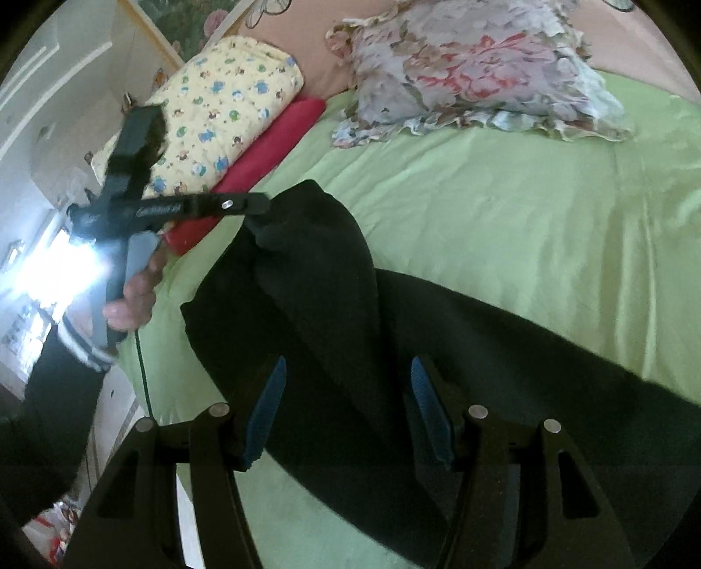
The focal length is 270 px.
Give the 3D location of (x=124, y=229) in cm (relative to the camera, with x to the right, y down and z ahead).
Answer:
(-16.4, -4.4, 14.3)

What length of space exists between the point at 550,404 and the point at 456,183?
215 mm

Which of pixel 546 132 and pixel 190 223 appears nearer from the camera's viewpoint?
pixel 546 132

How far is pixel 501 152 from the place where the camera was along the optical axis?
23.0 centimetres

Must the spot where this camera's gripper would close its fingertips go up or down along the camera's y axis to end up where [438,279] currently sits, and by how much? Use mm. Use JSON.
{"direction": "up", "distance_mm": 44}

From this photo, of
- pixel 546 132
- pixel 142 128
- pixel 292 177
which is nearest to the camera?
pixel 142 128

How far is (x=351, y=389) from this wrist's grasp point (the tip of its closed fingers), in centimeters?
4.2

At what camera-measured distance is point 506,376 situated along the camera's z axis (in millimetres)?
124

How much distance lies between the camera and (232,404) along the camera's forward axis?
7.7cm

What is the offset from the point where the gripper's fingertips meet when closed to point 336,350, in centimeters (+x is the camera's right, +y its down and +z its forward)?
(-0.9, 0.5, 5.0)

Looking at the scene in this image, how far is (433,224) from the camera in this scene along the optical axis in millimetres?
226

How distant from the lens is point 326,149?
0.424m

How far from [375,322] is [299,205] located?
0.454ft

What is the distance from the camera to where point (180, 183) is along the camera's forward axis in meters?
0.410

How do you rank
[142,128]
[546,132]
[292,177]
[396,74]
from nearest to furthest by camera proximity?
[142,128] → [546,132] → [396,74] → [292,177]

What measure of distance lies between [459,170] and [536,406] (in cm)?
23.3

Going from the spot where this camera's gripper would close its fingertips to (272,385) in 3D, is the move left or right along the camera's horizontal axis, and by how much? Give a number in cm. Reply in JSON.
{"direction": "left", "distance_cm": 3.0}

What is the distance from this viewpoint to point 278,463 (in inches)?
6.24

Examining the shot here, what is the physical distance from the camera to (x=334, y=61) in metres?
0.417

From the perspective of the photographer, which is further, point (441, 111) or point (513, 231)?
point (441, 111)

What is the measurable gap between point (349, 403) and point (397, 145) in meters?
0.319

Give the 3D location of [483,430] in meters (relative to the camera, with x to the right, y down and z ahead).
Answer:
(0.040, 0.041, 0.064)

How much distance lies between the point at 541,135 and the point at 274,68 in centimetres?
56.8

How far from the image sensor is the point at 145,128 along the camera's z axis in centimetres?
13.0

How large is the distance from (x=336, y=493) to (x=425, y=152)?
0.342 metres

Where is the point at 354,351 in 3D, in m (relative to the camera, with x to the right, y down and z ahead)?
(0.004, 0.040, 0.171)

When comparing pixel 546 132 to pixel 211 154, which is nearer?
pixel 546 132
